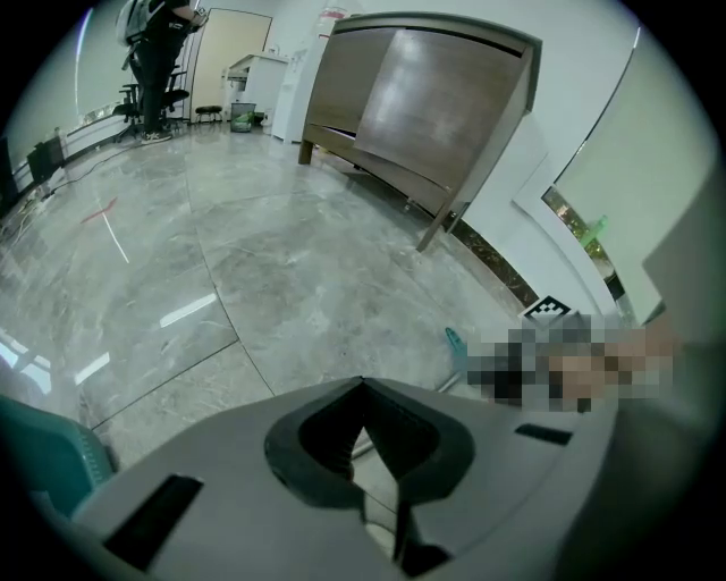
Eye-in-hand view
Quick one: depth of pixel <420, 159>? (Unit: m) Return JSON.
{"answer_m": 0.415}
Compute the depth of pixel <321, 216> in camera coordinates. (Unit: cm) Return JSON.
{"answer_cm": 49.3}
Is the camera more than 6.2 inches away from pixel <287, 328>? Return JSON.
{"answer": true}
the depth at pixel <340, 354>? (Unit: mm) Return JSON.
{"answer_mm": 267}
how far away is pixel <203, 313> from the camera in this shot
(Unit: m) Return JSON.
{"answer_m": 0.216}
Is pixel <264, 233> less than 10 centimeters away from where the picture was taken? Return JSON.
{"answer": false}
